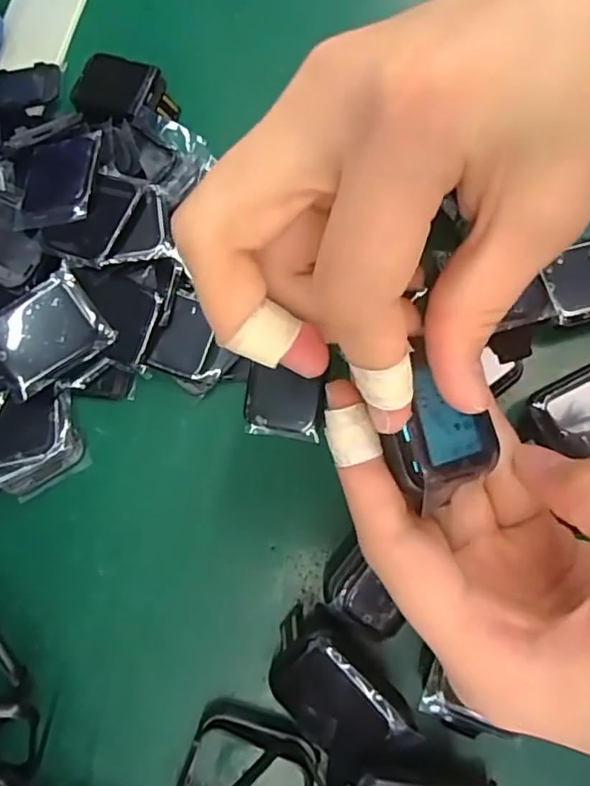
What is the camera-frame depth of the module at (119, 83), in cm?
27.7
